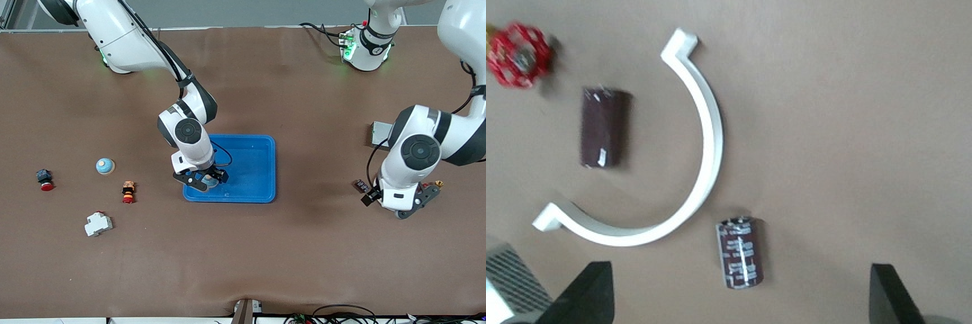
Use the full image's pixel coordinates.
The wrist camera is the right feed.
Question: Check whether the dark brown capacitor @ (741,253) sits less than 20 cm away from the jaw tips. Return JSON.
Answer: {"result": true}

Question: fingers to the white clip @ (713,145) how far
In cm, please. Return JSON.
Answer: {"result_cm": 16.3}

